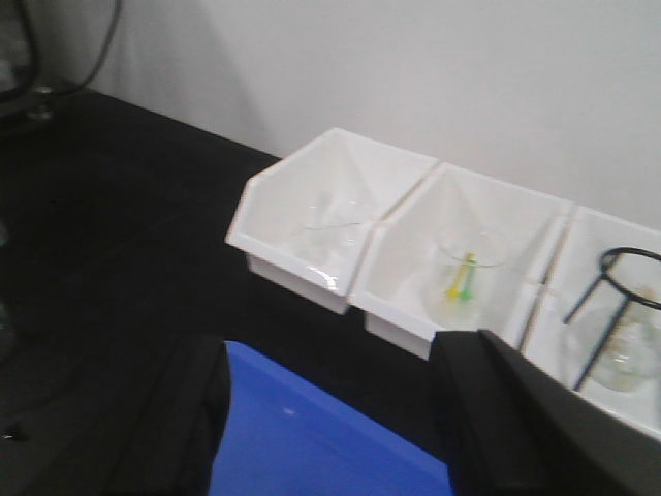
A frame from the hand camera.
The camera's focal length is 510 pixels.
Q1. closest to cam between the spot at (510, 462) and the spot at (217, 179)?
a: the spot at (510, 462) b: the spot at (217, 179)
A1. a: the spot at (510, 462)

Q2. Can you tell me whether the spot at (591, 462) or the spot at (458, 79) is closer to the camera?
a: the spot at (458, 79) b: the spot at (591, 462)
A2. b: the spot at (591, 462)

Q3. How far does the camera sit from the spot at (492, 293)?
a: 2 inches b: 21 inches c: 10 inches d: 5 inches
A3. b: 21 inches

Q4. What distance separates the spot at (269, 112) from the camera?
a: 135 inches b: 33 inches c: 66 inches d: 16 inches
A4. b: 33 inches

